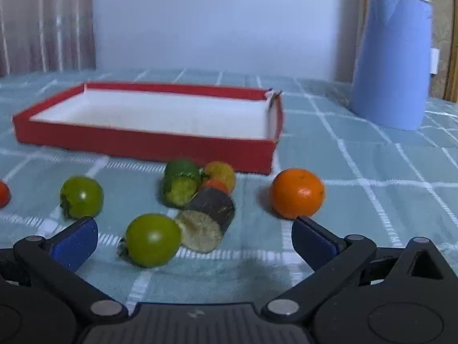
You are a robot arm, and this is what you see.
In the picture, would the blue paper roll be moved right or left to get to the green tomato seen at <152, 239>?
left
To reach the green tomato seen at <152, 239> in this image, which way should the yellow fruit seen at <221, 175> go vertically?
down
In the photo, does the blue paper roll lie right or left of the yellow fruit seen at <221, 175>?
right
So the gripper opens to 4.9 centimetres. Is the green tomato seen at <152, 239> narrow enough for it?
yep
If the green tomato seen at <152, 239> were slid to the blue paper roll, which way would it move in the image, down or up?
up
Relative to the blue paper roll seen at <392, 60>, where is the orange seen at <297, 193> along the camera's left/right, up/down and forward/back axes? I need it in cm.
left by 23.1 centimetres; down by 16.8 centimetres; back by 17.2 centimetres
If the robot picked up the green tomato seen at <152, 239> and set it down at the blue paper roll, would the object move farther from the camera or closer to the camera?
farther
